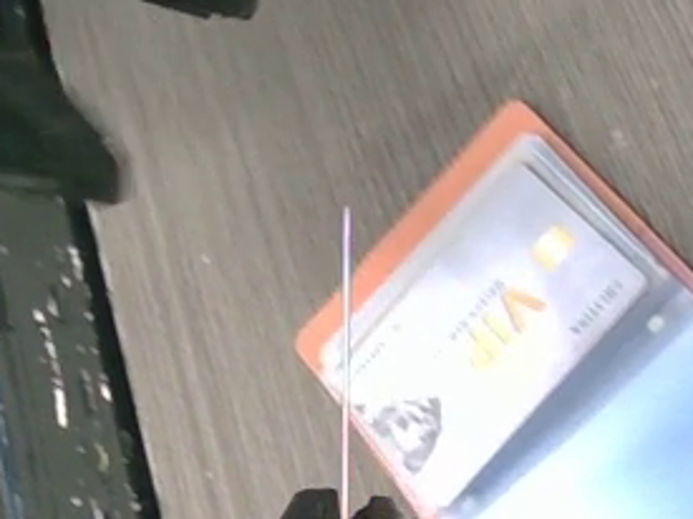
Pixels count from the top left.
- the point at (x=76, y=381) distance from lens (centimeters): 41.6
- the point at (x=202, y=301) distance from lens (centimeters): 38.8
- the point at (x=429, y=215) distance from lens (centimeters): 33.3
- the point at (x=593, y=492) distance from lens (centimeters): 28.1
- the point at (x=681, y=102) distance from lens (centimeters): 30.4
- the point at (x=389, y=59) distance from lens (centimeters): 36.5
